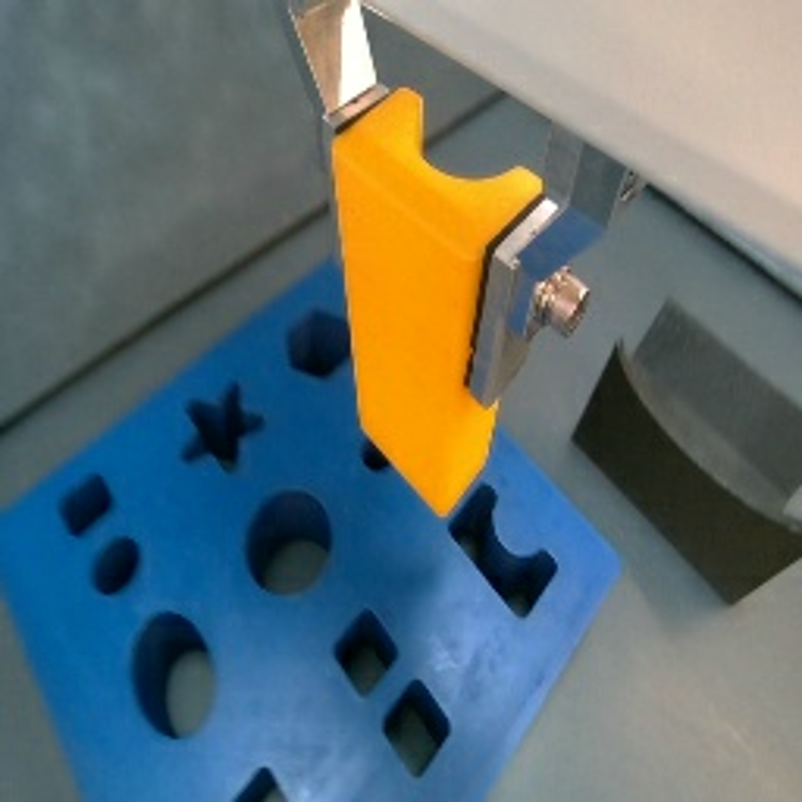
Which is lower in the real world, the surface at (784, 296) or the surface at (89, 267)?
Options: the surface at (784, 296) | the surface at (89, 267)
the surface at (784, 296)
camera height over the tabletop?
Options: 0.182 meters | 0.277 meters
0.277 meters
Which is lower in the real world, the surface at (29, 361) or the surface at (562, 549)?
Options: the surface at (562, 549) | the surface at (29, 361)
the surface at (29, 361)
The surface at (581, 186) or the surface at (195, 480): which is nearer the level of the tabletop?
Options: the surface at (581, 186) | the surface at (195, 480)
the surface at (195, 480)
